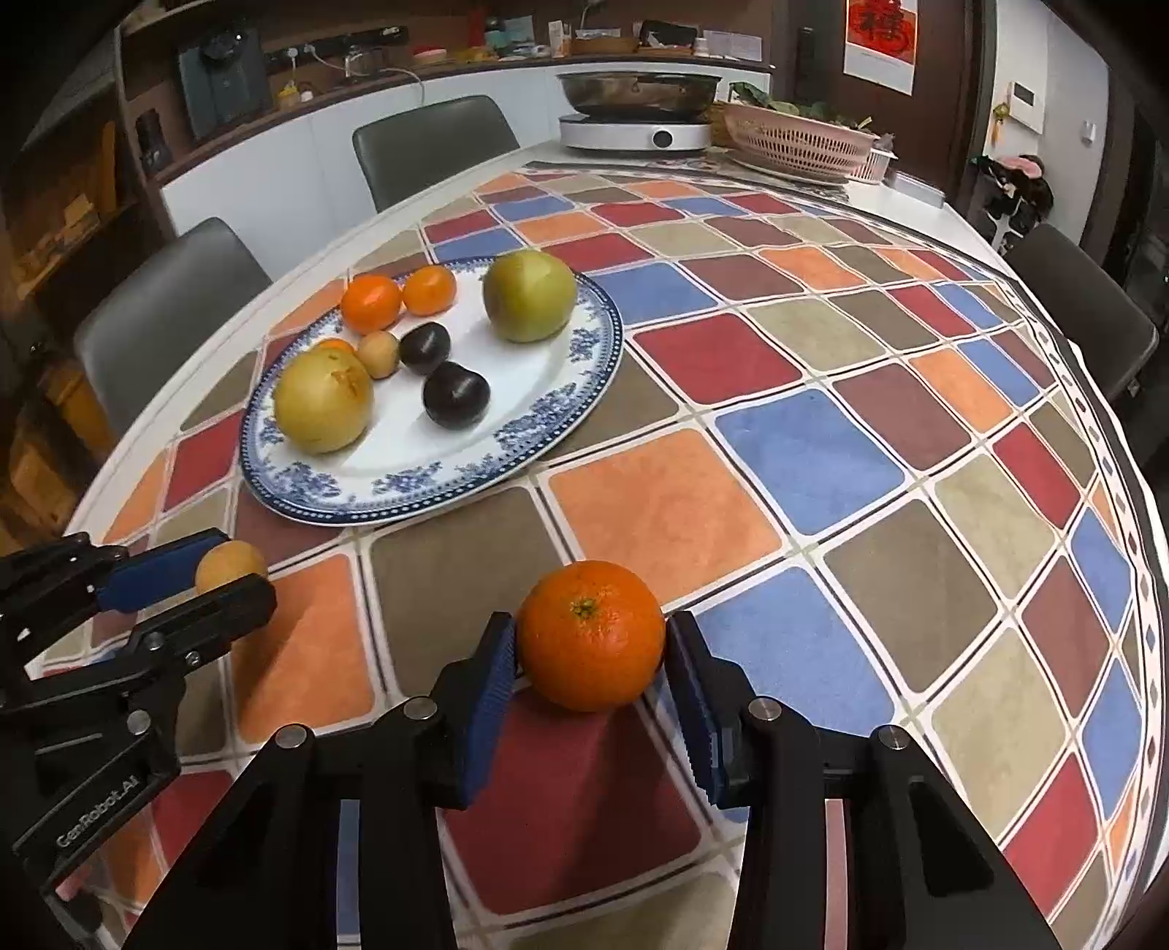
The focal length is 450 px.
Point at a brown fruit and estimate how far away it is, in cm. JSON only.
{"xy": [229, 565], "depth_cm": 10.8}
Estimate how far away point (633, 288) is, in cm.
26.0
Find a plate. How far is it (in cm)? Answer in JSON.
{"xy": [439, 487], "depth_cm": 15.9}
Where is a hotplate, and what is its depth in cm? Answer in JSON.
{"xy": [634, 137], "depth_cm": 47.8}
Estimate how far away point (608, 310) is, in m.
0.22
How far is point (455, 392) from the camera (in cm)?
17.4
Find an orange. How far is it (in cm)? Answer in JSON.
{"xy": [590, 634], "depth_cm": 10.2}
